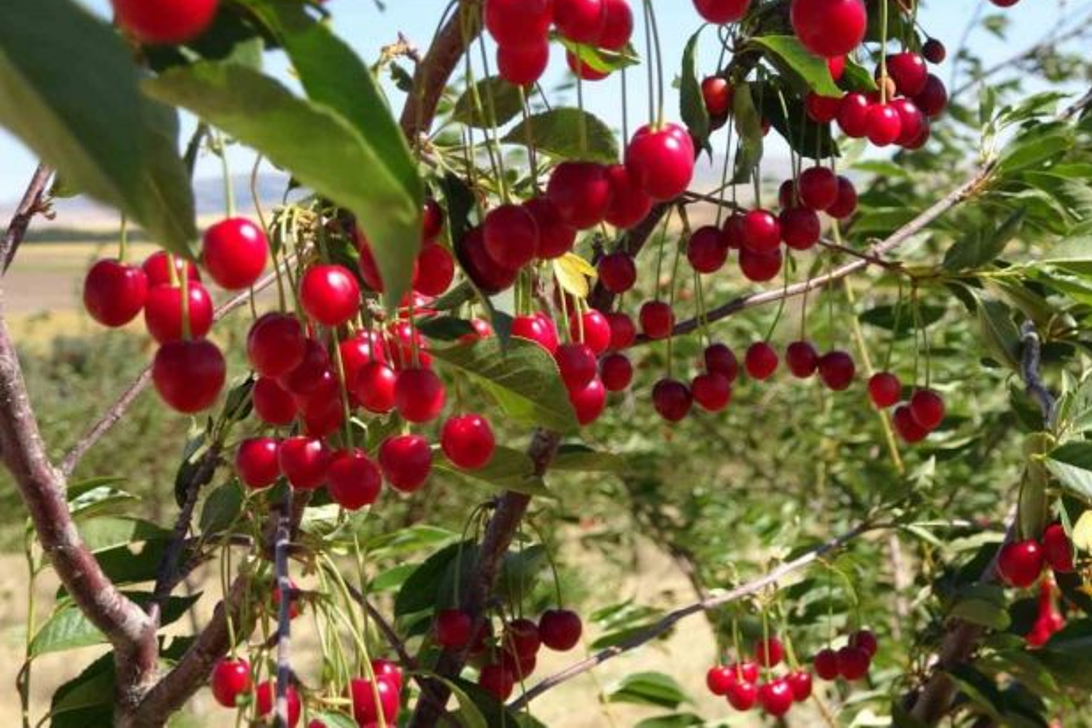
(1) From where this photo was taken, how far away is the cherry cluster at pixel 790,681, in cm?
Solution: About 97.8 cm
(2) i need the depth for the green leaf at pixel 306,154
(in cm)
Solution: About 40.2 cm
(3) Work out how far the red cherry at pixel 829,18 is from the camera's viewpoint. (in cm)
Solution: About 56.2 cm
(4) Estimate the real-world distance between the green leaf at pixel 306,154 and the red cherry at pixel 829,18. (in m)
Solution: About 0.209 m
